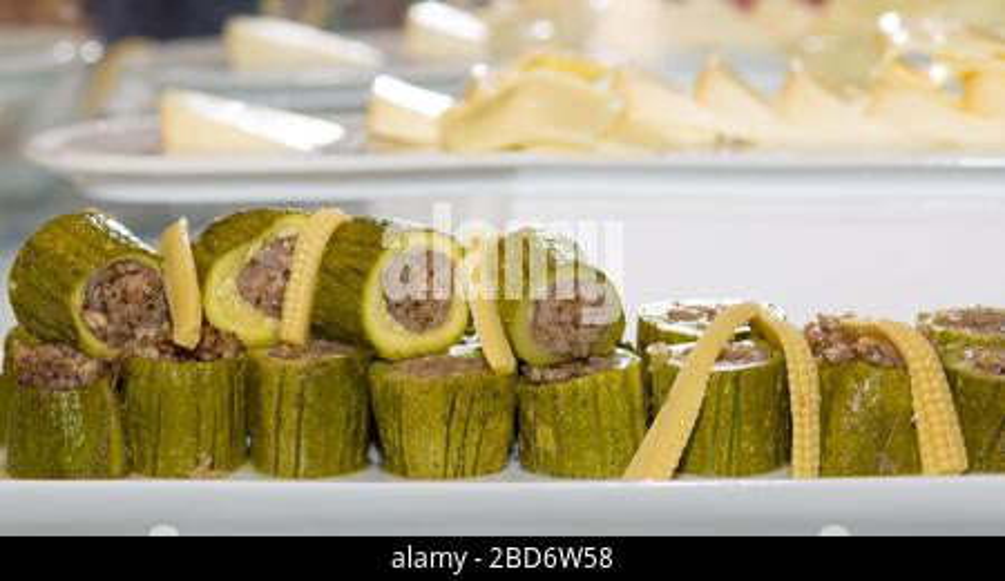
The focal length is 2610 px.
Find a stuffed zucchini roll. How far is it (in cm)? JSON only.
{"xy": [90, 287], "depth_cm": 76.1}
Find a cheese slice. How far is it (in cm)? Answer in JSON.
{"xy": [237, 128], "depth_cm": 109.3}
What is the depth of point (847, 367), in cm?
76.4
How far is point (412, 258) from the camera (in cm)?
76.2
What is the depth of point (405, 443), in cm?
76.4
